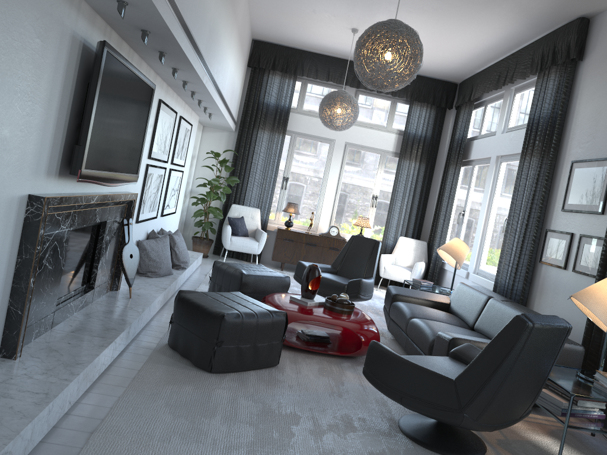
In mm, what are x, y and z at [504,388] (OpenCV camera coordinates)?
(933, 849, 2442)

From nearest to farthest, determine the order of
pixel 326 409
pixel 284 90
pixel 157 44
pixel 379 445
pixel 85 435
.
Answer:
pixel 85 435
pixel 379 445
pixel 326 409
pixel 157 44
pixel 284 90

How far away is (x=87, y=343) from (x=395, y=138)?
20.4 feet

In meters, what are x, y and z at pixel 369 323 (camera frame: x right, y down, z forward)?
(0.50, 0.91, 4.05)

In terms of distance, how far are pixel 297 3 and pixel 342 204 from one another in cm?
322

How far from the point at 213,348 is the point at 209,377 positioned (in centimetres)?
17

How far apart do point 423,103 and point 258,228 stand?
316 cm

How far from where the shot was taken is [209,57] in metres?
4.29

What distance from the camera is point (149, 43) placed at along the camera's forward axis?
3.24m

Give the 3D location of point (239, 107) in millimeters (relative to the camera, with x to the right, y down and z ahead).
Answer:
(-972, -1495, 7935)

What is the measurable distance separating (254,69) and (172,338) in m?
5.36

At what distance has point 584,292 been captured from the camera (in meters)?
3.14

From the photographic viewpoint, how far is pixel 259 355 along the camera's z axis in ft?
10.9

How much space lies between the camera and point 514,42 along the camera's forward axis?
233 inches

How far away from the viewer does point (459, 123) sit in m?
7.72

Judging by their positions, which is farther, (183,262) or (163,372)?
(183,262)

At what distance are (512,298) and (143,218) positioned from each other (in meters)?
3.60

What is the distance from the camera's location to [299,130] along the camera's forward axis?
318 inches

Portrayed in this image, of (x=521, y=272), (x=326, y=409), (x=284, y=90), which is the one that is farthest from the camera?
(x=284, y=90)

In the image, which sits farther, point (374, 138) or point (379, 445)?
point (374, 138)

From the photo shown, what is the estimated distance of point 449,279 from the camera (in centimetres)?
719

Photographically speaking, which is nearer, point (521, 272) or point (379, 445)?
point (379, 445)

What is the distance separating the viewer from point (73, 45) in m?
2.57
